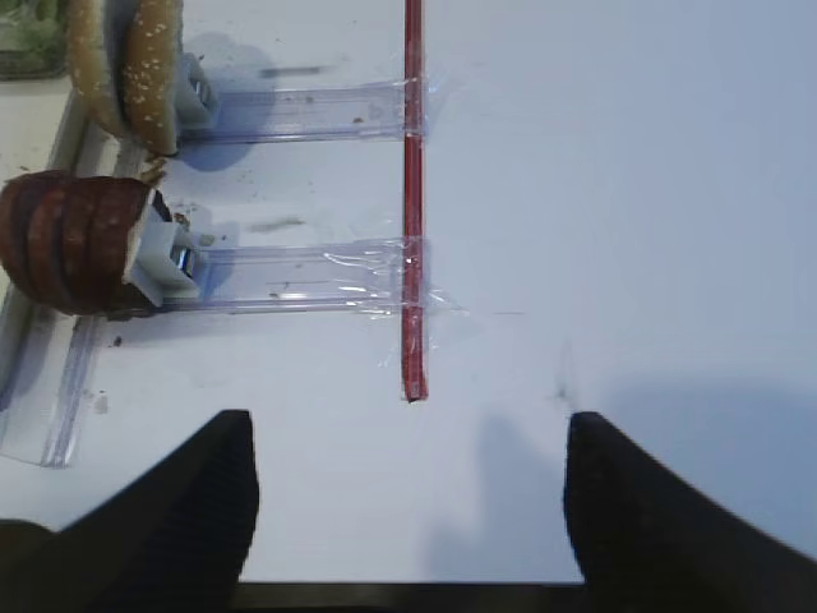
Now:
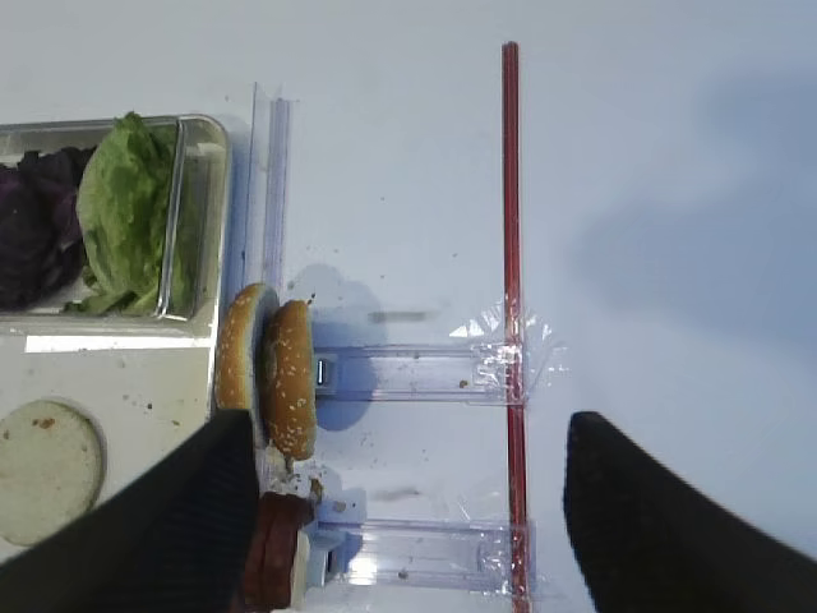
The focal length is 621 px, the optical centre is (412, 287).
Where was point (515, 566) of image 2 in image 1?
[407, 282]
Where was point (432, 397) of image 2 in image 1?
[322, 136]
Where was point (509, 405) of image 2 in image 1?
[407, 135]
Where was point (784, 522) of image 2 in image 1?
[699, 219]
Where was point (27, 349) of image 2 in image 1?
out of view
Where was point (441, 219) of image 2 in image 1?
out of view
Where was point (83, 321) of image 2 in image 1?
out of view
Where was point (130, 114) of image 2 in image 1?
out of view
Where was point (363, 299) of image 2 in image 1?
[255, 58]
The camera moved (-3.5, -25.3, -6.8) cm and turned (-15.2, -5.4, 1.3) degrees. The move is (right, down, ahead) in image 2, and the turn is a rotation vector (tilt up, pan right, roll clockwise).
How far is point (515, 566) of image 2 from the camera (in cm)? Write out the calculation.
In image 1: (407, 282)
Lens distortion: small
With the camera's turn undone = (407, 282) rotated by (15.2, 5.4, -1.3) degrees = (465, 112)
Parallax in y = 112 - 566 = -454 px
Pixels from centre = 112 - 287 = -175 px
Depth = (focal length × move down - pixels from centre × move ahead) / parallax = (621 × (-25.3) - (-175) × (-6.8)) / (-454) = (-15711.3 - 1190) / (-454) = -16901.3 / (-454) = 37.2 cm
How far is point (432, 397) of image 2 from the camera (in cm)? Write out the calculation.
In image 1: (322, 136)
Lens distortion: small
With the camera's turn undone = (322, 136) rotated by (15.2, 5.4, -1.3) degrees = (369, -51)
Parallax in y = -51 - 397 = -448 px
Pixels from centre = -51 - 287 = -338 px
Depth = (focal length × move down - pixels from centre × move ahead) / parallax = (621 × (-25.3) - (-338) × (-6.8)) / (-448) = (-15711.3 - 2298.4) / (-448) = -18009.7 / (-448) = 40.2 cm
